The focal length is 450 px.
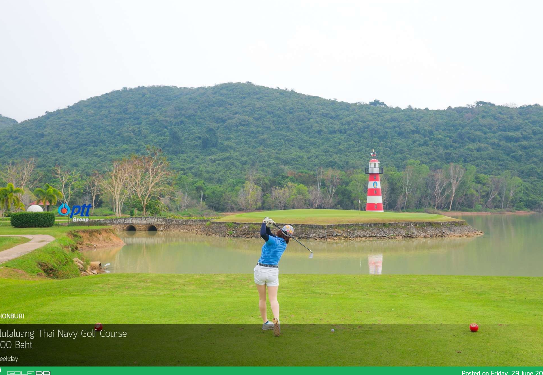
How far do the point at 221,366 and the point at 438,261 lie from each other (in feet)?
80.9

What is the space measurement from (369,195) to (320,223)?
17.7 metres

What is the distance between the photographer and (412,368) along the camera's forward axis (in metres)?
5.80

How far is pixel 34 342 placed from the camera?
668 cm

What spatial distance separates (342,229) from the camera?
4409 cm

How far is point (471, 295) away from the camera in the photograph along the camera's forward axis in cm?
1229

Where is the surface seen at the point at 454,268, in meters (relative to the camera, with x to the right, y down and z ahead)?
(9.87, 4.39, 24.23)

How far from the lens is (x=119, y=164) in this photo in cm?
7385

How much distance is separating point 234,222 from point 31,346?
43300 millimetres

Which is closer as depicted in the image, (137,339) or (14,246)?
(137,339)

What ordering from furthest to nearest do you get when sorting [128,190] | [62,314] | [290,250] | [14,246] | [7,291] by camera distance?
[128,190], [290,250], [14,246], [7,291], [62,314]

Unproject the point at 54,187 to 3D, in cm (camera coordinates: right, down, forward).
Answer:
(-3823, 1, 7886)

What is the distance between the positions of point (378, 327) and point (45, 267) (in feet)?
50.6

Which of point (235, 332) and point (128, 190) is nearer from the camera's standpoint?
point (235, 332)

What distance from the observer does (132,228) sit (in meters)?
58.1

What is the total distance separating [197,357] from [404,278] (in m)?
11.1

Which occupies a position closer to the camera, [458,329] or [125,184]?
[458,329]

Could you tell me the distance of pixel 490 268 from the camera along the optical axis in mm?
24140

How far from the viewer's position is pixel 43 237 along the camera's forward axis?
26968 millimetres

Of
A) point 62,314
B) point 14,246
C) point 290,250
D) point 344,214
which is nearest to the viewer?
point 62,314

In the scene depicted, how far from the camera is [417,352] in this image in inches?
254

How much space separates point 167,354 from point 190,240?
1548 inches

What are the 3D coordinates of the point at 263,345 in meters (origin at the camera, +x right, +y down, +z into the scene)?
(-0.12, 2.35, 6.65)
